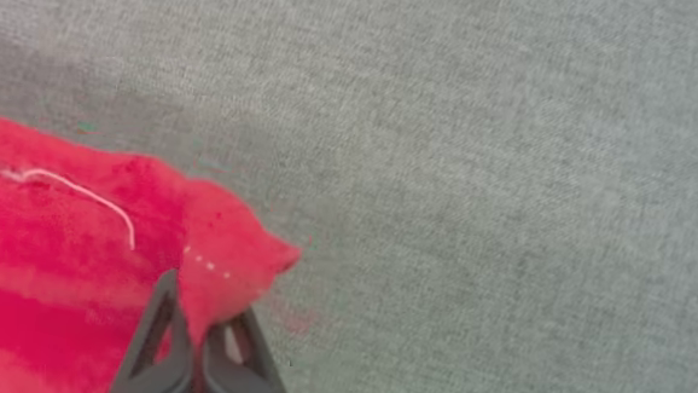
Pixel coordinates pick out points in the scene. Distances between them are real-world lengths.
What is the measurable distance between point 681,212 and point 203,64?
0.139 metres

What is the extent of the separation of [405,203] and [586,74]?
0.215ft

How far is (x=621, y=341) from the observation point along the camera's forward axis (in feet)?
0.593

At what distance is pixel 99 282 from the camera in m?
0.148

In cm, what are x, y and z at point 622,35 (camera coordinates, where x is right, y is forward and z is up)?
(7.8, 19.8, 4.7)

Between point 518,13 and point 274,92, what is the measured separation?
0.076 metres

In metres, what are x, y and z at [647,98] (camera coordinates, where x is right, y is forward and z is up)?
(0.083, 0.195, 0.028)

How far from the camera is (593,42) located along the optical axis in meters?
0.196

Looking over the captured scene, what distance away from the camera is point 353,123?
0.587ft

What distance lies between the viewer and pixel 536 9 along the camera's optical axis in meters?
0.195

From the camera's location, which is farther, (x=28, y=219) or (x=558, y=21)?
(x=558, y=21)

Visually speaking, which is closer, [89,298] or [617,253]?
[89,298]

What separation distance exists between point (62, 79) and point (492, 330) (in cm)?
14.2

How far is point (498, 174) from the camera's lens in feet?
0.600

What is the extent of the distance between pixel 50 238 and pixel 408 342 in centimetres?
10.1

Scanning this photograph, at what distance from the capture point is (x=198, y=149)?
0.170 metres

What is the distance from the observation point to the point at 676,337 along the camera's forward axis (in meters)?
0.184

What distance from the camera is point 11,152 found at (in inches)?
6.03

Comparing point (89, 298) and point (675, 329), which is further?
point (675, 329)

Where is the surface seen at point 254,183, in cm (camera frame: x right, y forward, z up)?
(-2.7, 17.1, 0.4)

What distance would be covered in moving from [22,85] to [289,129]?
83 mm
